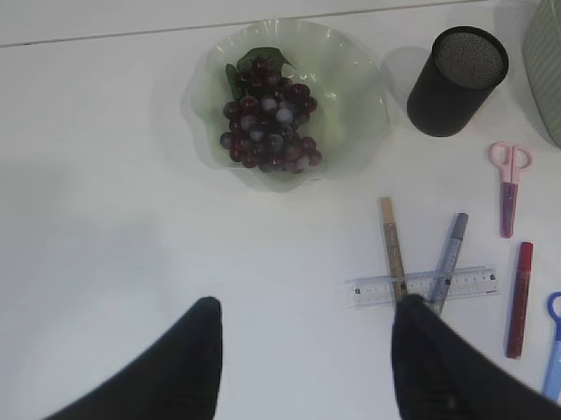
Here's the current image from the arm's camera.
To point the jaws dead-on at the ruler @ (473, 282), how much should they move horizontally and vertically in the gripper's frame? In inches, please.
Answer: The alignment correction needed for the ruler @ (473, 282) in the gripper frame is 7.4 inches right and 7.3 inches down.
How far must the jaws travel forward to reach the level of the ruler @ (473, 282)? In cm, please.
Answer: The approach depth from the fingertips to the ruler @ (473, 282) is about 34.3 centimetres.
